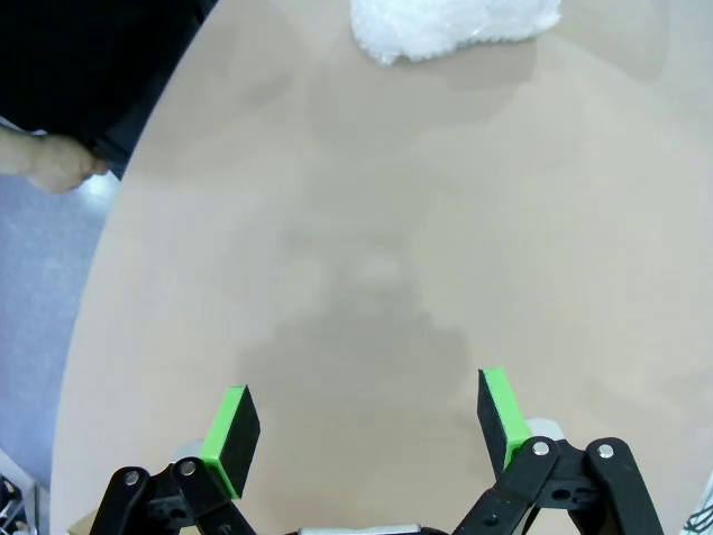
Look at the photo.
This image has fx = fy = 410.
Q: Let me know the depth of point (609,284).
(A) 11.4 cm
(B) 17.4 cm
(C) 26.4 cm
(D) 40.0 cm
A: (C) 26.4 cm
Q: Let me know the depth of point (168,502).
(A) 8.7 cm
(B) 5.9 cm
(C) 12.7 cm
(D) 18.7 cm
A: (A) 8.7 cm
Q: Let me know the depth of point (349,342).
(A) 27.5 cm
(B) 57.9 cm
A: (A) 27.5 cm
Q: Let me know the depth of point (302,310).
(A) 53.2 cm
(B) 14.5 cm
(C) 27.8 cm
A: (C) 27.8 cm
Q: Let me know the depth of point (666,424).
(A) 11.9 cm
(B) 25.2 cm
A: (B) 25.2 cm
Q: Let me know the depth of point (11,315).
(A) 129.4 cm
(B) 67.0 cm
A: (A) 129.4 cm
Q: how far away is point (137,279) from the camera in this shot
(A) 28.8 cm
(B) 102.2 cm
(C) 54.2 cm
(D) 192.7 cm
A: (A) 28.8 cm
